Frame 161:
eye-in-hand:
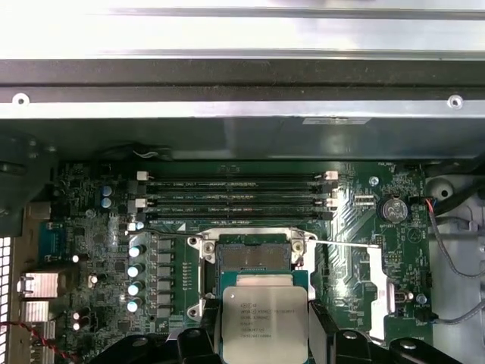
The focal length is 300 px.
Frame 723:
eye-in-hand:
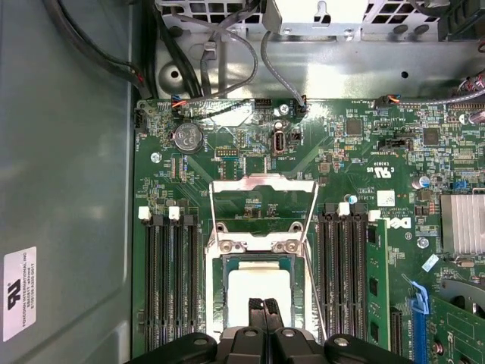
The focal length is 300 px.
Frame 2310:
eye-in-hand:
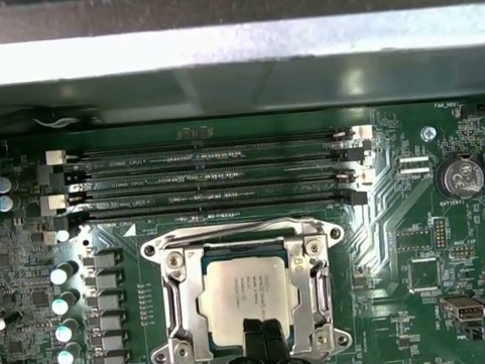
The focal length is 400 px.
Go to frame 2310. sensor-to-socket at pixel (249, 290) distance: 19.8 centimetres
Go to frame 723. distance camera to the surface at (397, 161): 22.2 centimetres
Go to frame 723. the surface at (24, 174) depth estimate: 11.3 centimetres
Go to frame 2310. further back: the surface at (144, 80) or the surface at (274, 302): The surface at (274, 302)
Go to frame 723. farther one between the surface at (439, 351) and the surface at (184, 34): The surface at (184, 34)
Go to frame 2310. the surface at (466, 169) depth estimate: 20.2 centimetres
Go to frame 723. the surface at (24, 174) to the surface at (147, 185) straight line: 10.8 centimetres
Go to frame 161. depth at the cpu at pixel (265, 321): 14.9 centimetres
